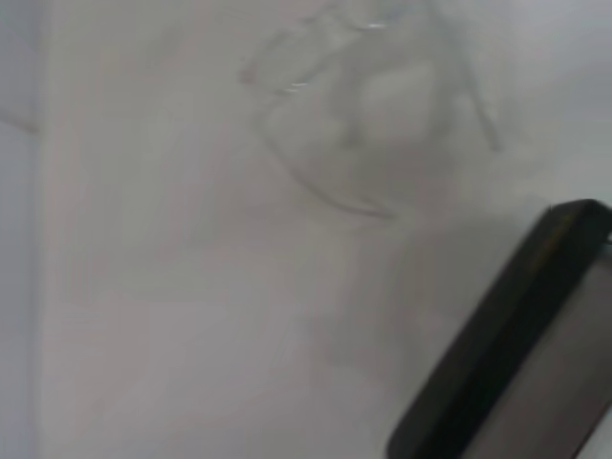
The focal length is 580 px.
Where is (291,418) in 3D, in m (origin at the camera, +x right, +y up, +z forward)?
(-0.006, -0.126, 0.397)

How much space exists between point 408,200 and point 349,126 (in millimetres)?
77

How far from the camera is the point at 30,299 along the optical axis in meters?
0.542

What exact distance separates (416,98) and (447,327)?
0.533ft

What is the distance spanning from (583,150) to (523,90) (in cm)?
5.7

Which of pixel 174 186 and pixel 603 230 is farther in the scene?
pixel 174 186

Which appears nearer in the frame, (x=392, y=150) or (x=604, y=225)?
(x=604, y=225)

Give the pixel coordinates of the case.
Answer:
[516,355]

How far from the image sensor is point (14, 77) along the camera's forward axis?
0.570 m

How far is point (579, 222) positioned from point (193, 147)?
326mm

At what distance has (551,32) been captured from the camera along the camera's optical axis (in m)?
0.385

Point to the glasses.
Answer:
[300,179]

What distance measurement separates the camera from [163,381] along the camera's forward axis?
45.2 cm

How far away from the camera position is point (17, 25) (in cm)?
59.3

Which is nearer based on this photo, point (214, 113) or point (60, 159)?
point (214, 113)

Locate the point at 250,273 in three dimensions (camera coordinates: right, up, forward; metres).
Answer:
(-0.038, -0.031, 0.441)

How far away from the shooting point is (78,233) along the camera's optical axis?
1.768 feet

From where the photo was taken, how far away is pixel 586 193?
349mm

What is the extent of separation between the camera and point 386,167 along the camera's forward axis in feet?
1.351
